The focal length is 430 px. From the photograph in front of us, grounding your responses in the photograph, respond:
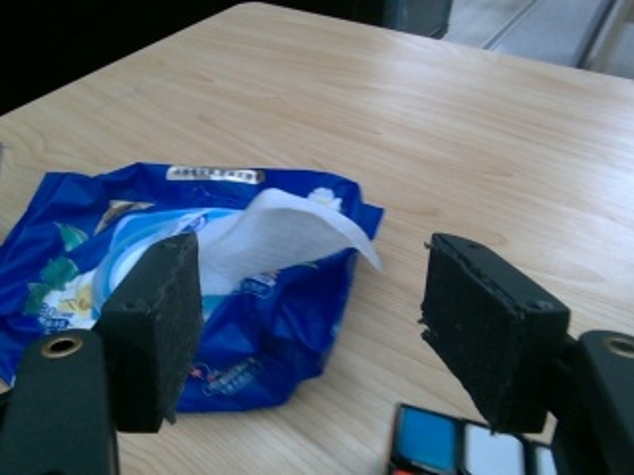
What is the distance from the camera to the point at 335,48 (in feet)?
1.478

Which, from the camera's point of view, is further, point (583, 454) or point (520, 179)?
point (520, 179)

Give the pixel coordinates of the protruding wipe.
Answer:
[286,232]

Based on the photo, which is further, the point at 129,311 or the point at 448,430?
the point at 448,430

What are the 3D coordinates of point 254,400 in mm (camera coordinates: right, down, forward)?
(-27, 71, 186)

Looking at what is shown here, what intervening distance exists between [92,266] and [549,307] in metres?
0.230

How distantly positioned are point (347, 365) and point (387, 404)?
0.082 feet

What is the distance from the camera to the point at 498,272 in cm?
8.3

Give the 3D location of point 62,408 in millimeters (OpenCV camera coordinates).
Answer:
(-31, 21, 50)

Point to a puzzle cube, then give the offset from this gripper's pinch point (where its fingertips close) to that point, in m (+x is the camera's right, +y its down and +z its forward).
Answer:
(462, 450), offset (0.043, 0.055, 0.015)

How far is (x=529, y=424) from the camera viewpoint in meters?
0.077

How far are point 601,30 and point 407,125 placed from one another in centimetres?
146.4

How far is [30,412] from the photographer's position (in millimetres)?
48

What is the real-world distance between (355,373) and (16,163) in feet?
1.007

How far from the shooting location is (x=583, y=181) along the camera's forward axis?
0.300m

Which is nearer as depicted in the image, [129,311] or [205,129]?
[129,311]

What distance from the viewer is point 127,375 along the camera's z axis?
66 mm

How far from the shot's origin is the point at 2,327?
201 mm

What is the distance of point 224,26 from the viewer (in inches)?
19.74
